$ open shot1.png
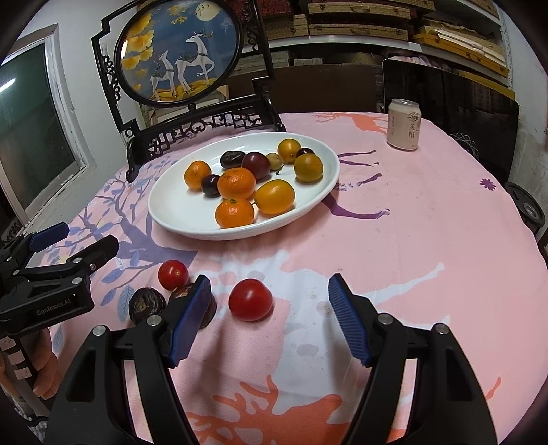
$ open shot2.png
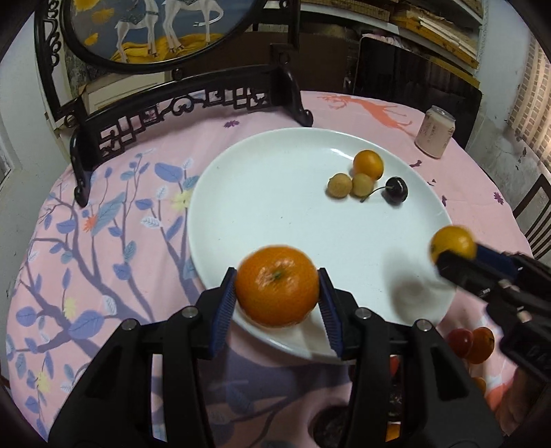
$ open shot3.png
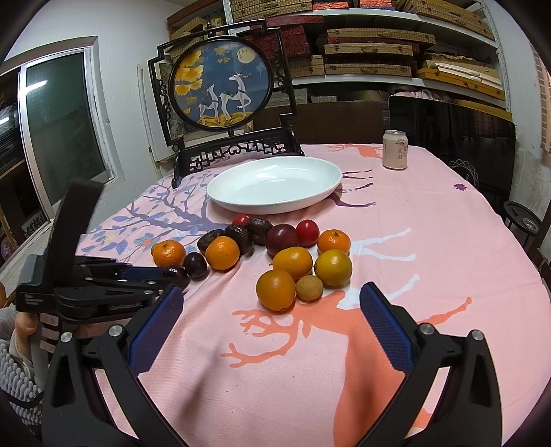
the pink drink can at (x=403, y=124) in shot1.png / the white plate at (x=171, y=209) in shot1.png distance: 39.4 cm.
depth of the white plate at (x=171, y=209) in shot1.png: 25.8 cm.
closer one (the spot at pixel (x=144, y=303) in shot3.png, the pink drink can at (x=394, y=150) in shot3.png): The spot at pixel (x=144, y=303) in shot3.png.
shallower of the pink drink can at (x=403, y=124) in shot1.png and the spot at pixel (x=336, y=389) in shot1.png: The spot at pixel (x=336, y=389) in shot1.png.
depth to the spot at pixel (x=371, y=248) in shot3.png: 23.3 cm.
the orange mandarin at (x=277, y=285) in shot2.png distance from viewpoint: 9.5 cm.
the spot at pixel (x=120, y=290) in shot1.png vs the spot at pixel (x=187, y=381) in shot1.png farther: The spot at pixel (x=120, y=290) in shot1.png.
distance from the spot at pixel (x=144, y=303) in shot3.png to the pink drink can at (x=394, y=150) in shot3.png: 52.7 cm.
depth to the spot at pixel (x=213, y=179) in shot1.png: 25.9 cm.
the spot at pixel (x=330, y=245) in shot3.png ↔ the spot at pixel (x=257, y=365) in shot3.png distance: 14.1 cm.
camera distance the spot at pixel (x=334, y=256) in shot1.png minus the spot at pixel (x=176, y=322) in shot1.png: 10.8 cm.
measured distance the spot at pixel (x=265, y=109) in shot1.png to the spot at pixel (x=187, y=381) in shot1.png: 51.4 cm.
